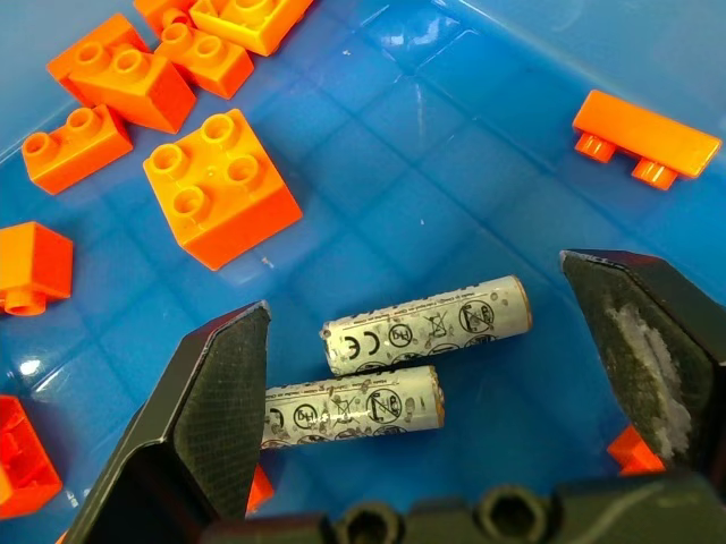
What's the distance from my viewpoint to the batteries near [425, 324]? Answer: ~10.8 centimeters
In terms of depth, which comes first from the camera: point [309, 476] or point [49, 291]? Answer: Point [309, 476]
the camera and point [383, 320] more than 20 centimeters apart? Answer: Nope
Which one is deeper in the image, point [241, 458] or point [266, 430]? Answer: Point [266, 430]
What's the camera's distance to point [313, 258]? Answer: ~13.3 centimeters
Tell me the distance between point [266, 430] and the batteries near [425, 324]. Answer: ~4.6 centimeters
